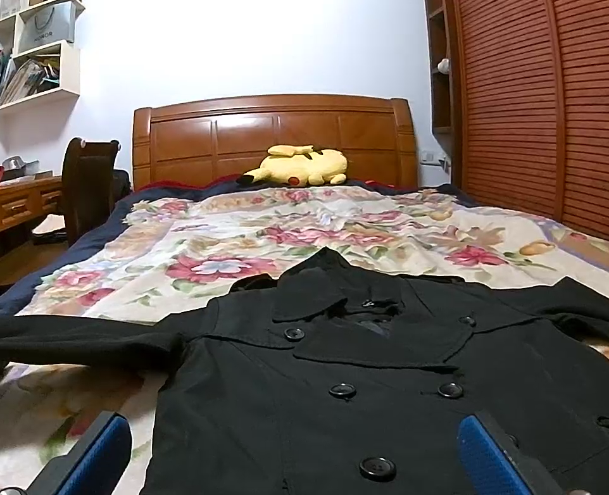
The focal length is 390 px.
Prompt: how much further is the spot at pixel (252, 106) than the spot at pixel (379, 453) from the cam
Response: Something like 160 cm.

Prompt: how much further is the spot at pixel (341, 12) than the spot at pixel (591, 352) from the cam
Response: Something like 149 cm.

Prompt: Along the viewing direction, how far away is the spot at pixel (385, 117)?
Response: Approximately 191 cm.

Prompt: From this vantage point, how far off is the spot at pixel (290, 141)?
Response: The depth is 183 cm.

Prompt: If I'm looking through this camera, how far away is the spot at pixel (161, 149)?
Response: The spot at pixel (161, 149) sits about 177 cm away.

